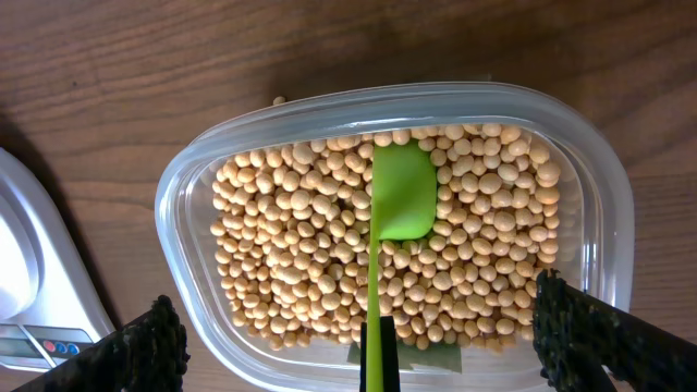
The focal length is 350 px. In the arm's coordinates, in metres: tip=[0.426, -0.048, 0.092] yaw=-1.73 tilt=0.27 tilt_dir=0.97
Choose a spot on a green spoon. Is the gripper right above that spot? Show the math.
Green spoon: at (403, 216)
Where the gripper would land: (376, 243)
Gap right in the image ≈ 0.011 m
Gap up in the image ≈ 0.014 m
Image right, in the arm's axes = (cos(yaw), sin(yaw)) = (cos(-1.73), sin(-1.73)) = (-0.159, -0.987)
Image up, in the arm's axes = (-sin(yaw), cos(yaw)) = (0.987, -0.159)
Move = gap right × image right + gap up × image up = 0.011 × (-0.159, -0.987) + 0.014 × (0.987, -0.159) = (0.012, -0.013) m
New position = tip + move = (0.426, -0.048) + (0.012, -0.013) = (0.438, -0.061) m
Length of the move = √(0.012² + (-0.013)²) = 0.018 m
Lined up (within 0.02 m)? 0.018 < 0.02, so yes
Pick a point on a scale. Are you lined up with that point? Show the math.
Scale: at (54, 319)
Where the gripper would land: (376, 243)
Gap right in the image ≈ -0.253 m
Gap up in the image ≈ -0.115 m
Image right, in the arm's axes = (cos(yaw), sin(yaw)) = (cos(-1.73), sin(-1.73)) = (-0.159, -0.987)
Image up, in the arm's axes = (-sin(yaw), cos(yaw)) = (0.987, -0.159)
Move = gap right × image right + gap up × image up = -0.253 × (-0.159, -0.987) + (-0.115) × (0.987, -0.159) = (-0.073, 0.268) m
New position = tip + move = (0.426, -0.048) + (-0.073, 0.268) = (0.353, 0.220) m
Length of the move = √((-0.073)² + 0.268²) = 0.278 m
Lined up (within 0.02 m)? 0.278 ≥ 0.02, so no
